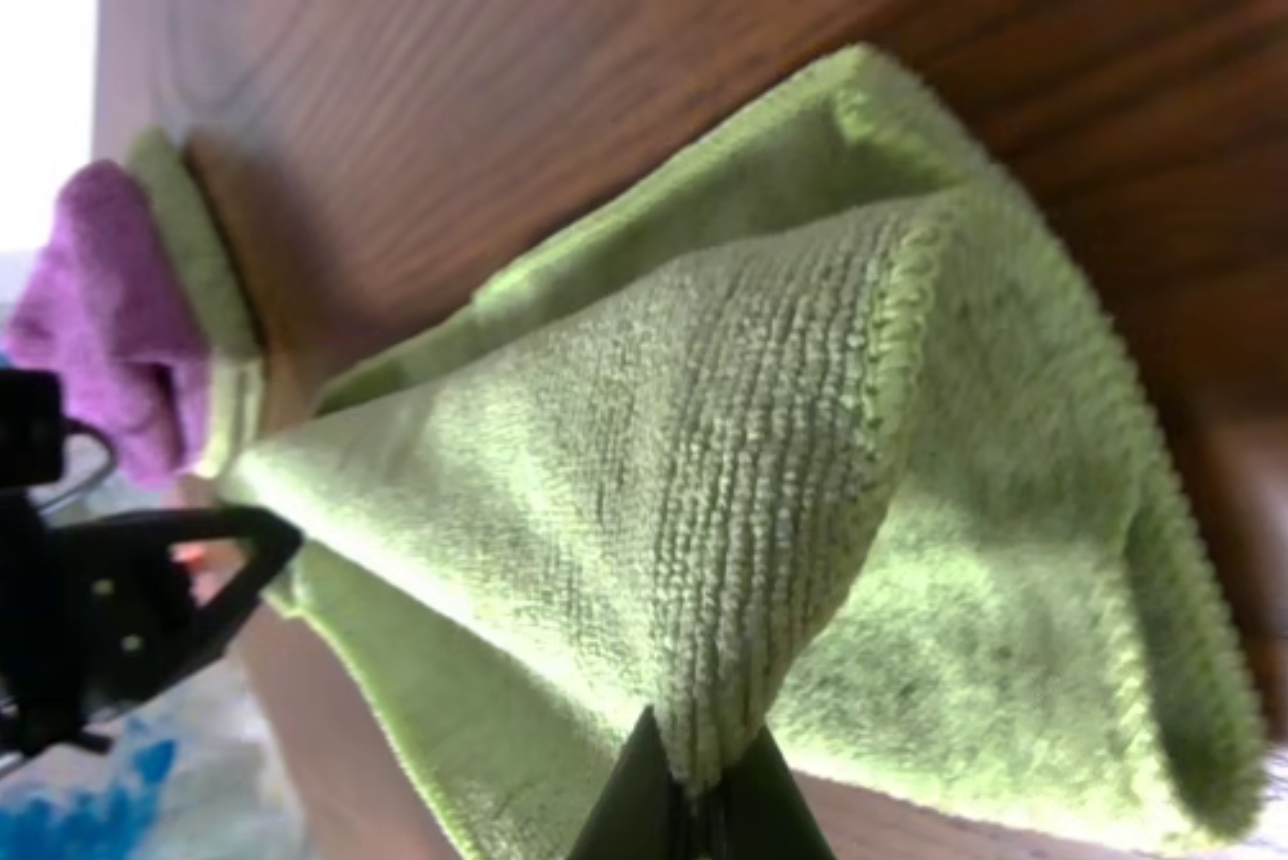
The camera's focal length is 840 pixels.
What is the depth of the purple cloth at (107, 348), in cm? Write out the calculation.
Real size ≈ 14.1 cm
Edges: (54, 222), (164, 483)
Apparent size = √((164 - 54)² + (483 - 222)²) = 283 px
Depth = focal length × real size / apparent size = 840 × 14.1 / 283 = 41.9 cm
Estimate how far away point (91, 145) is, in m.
0.621
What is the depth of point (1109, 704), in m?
0.098
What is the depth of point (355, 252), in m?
0.274
